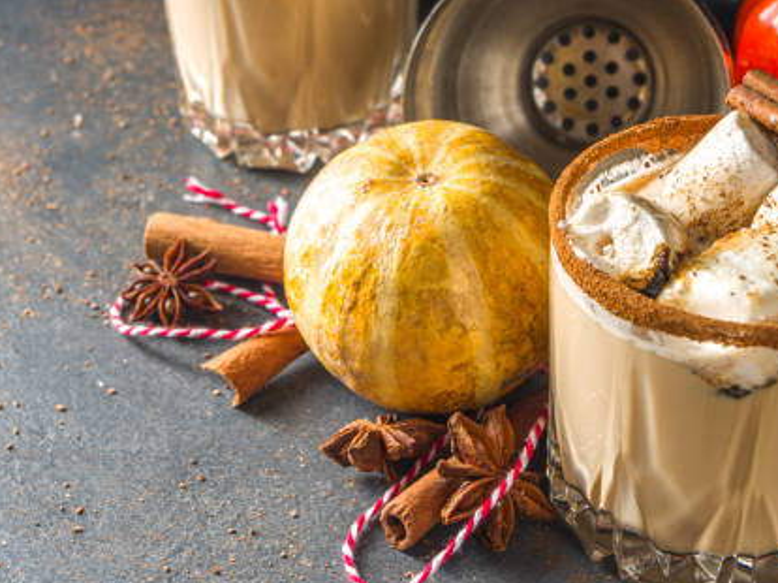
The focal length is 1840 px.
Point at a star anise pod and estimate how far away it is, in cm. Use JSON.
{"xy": [487, 474], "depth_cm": 42.7}
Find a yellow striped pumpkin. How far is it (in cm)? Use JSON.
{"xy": [425, 267], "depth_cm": 42.9}
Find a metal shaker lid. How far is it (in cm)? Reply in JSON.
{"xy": [564, 47], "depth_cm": 50.6}
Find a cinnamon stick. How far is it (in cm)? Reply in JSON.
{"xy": [438, 489], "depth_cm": 43.0}
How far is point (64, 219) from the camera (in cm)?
52.7
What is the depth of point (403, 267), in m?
0.429
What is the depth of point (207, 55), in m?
0.530
